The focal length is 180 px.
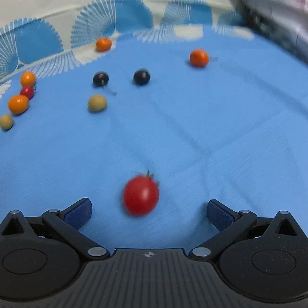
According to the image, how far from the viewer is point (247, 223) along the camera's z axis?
0.244 feet

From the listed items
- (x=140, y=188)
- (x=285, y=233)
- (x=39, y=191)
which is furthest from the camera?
(x=39, y=191)

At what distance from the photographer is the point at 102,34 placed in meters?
0.419

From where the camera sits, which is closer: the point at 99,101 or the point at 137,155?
the point at 137,155

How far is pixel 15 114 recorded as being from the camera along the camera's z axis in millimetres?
238

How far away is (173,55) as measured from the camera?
1.135 ft

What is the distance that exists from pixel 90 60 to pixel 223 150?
0.345 metres

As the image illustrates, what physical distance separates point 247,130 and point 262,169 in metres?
0.060

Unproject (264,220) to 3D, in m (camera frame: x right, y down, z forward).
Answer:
(0.062, 0.037, 0.080)

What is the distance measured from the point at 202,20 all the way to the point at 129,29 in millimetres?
322

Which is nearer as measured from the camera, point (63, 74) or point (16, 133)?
point (16, 133)

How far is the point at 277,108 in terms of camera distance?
23.7 cm

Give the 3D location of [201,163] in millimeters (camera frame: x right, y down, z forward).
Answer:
(48, 10, 178)

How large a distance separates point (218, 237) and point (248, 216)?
28 millimetres

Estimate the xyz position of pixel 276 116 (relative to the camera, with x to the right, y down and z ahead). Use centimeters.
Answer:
(19.3, -6.0, 22.5)

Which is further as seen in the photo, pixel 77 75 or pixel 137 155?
pixel 77 75

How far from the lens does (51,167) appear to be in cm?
18.0

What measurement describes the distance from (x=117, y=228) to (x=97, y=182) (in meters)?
0.052

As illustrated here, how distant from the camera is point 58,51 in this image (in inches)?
15.13

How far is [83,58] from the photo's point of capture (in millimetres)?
354

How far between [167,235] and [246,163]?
0.376 feet

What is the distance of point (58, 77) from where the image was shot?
30.8cm

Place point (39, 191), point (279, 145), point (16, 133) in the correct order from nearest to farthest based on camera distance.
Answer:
point (39, 191), point (279, 145), point (16, 133)
